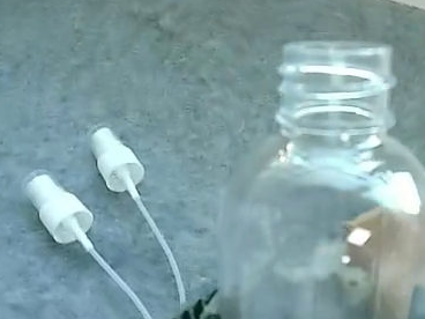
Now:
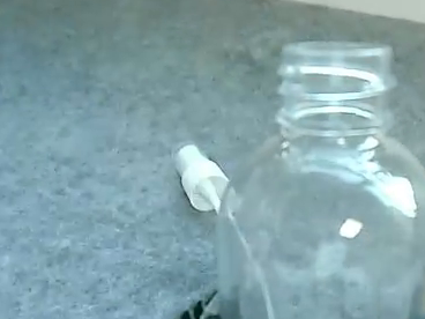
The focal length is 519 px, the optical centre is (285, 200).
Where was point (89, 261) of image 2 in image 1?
[17, 245]
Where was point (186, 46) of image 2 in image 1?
[92, 5]
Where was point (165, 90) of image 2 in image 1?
[74, 58]
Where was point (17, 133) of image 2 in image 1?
out of view
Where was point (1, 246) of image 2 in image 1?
out of view
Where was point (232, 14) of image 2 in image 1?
out of view
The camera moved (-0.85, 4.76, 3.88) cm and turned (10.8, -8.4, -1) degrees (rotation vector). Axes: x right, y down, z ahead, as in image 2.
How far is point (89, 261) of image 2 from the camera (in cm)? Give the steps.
In image 1: (17, 245)
Lens distortion: small
Without the rotation = (17, 245) rotated by (-10.8, 8.4, 1) degrees = (99, 337)
Disparity in y = 337 - 261 = 76 px
Pixels from centre = 337 - 200 = 137 px
Depth = (focal length * move down - pixels from centre * move ahead) / disparity = (519 * 4.76 - 137 * 3.88) / 76 = (2470.44 - 531.56) / 76 = 1938.88 / 76 = 25.5 cm
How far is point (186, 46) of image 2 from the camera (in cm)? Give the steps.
In image 1: (92, 5)
Lens distortion: small
Without the rotation = (92, 5) rotated by (-10.8, 8.4, 1) degrees = (184, 114)
Disparity in y = 114 - 46 = 68 px
Pixels from centre = 114 - 200 = -86 px
Depth = (focal length * move down - pixels from centre * move ahead) / disparity = (519 * 4.76 - (-86) * 3.88) / 68 = (2470.44 - (-333.68)) / 68 = 2804.12 / 68 = 41.2 cm
